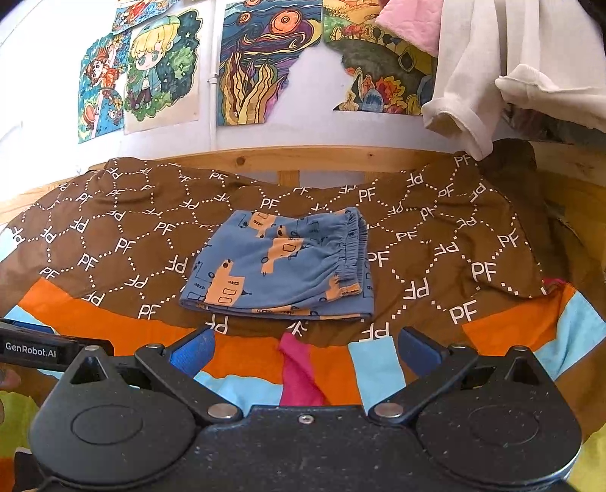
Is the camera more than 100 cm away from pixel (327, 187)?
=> No.
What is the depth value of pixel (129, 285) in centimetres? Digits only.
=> 34.3
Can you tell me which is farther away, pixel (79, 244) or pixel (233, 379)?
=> pixel (79, 244)
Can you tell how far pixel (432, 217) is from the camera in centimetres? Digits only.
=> 39.0
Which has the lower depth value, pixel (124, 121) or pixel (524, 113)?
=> pixel (524, 113)
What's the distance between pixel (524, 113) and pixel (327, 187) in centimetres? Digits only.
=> 46.1
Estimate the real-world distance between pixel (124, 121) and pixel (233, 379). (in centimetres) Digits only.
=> 80.2
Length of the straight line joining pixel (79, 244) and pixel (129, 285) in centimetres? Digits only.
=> 12.2
